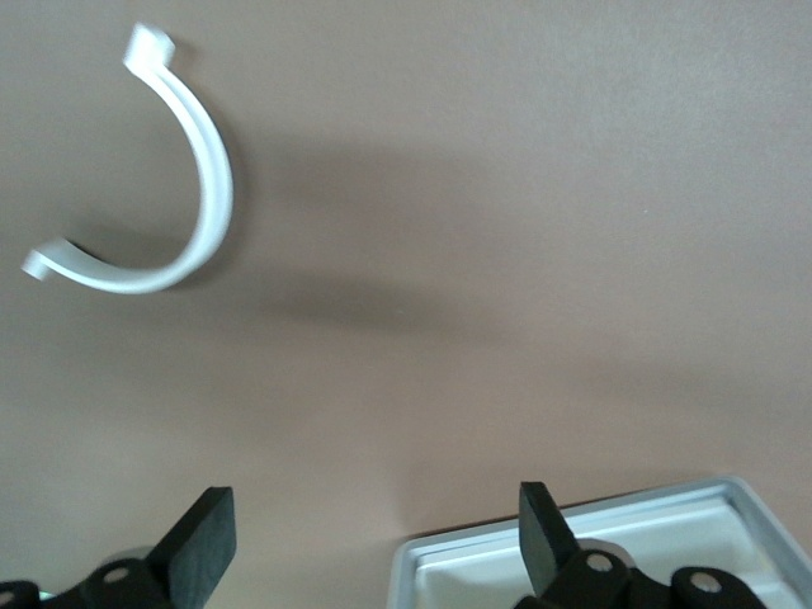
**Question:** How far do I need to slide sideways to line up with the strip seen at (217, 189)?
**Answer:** My estimate is 115 millimeters left.

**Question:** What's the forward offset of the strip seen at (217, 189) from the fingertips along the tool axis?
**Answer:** Roughly 165 millimeters ahead of the tips.

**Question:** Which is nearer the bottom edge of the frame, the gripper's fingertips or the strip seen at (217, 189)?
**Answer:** The gripper's fingertips are closer to the bottom edge than the strip seen at (217, 189).

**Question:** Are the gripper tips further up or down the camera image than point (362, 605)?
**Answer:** In the camera image, the gripper tips appear further up.

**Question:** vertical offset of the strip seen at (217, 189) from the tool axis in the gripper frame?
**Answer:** It's 126 millimeters up in the gripper's frame.

